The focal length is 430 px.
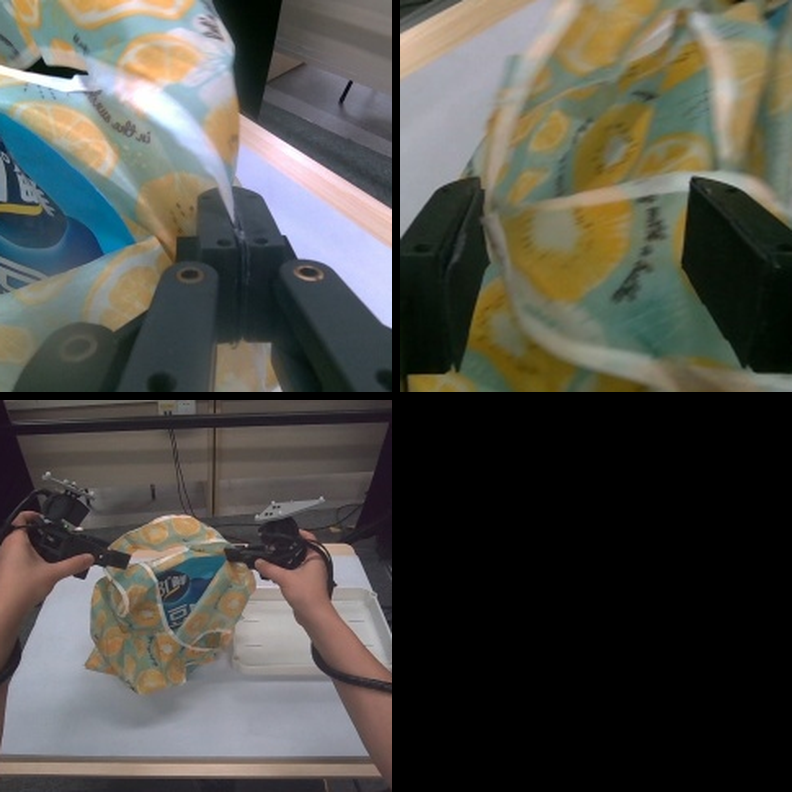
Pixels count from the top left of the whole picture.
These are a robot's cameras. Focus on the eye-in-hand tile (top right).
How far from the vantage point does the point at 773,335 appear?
7.8 centimetres

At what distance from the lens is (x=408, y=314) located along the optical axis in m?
0.071

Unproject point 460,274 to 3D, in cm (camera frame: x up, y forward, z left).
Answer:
(-1.5, 7.9, 2.6)

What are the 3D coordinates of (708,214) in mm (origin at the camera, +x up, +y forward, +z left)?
(-4, 93, -23)

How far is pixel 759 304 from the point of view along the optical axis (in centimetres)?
7.6

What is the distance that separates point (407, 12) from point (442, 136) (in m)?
1.153

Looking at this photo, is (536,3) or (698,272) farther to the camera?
(536,3)

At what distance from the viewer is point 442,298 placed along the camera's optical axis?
0.234 feet

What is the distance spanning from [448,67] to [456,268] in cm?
41.7

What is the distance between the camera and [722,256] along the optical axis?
0.088 m

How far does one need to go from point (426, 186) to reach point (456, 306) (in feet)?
1.096

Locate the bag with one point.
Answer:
[619,144]

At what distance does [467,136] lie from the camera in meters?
0.412

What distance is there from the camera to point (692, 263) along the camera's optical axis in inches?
3.94

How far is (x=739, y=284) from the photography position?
8.2 cm

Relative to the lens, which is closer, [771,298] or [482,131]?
[771,298]

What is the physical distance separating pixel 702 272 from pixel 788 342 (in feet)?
0.073

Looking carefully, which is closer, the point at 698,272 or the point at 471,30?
the point at 698,272
